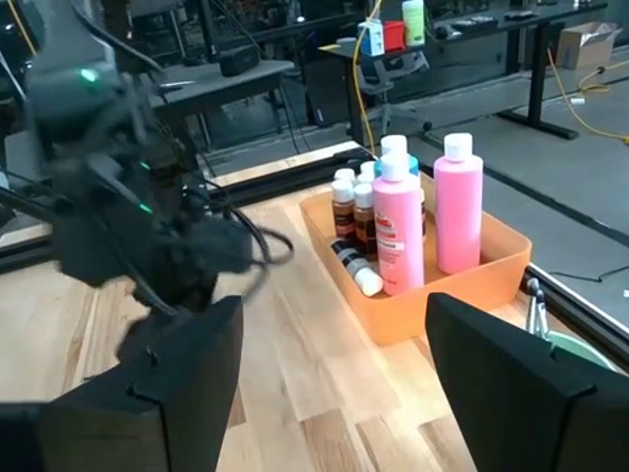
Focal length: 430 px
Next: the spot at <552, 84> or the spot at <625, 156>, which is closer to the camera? Comparing the spot at <552, 84> with the spot at <625, 156>, the nearer to the camera is the spot at <625, 156>.
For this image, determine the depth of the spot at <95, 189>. The depth at the spot at <95, 189> is 25.0 centimetres.
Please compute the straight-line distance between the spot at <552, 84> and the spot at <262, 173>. A straight line from the spot at <552, 84> to the spot at <262, 173> would be 374.8 centimetres long.
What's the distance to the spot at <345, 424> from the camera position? The estimated depth of the spot at <345, 424> from the camera is 36.4 centimetres.
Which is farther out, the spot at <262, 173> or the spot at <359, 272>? Between the spot at <262, 173> and the spot at <359, 272>, the greater distance from the camera belongs to the spot at <262, 173>.
